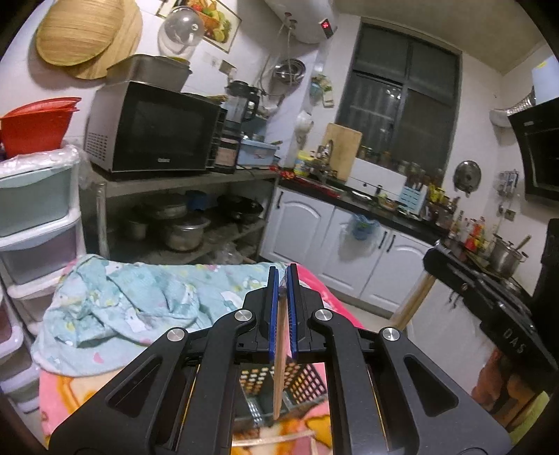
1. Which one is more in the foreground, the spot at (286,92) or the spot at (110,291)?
The spot at (110,291) is nearer the lens.
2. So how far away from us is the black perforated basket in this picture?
The black perforated basket sits about 27.3 centimeters away.
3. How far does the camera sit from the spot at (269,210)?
About 153.6 centimeters from the camera.
